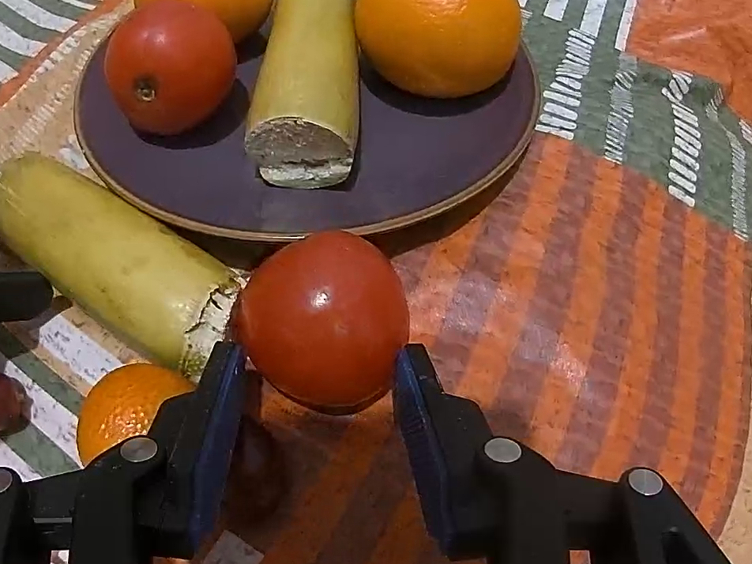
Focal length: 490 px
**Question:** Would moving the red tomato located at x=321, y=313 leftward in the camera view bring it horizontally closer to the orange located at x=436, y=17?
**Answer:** no

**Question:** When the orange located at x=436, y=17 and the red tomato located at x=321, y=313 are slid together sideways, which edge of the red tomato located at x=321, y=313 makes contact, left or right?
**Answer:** right

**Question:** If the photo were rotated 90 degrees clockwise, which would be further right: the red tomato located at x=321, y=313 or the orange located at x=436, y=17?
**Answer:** the orange

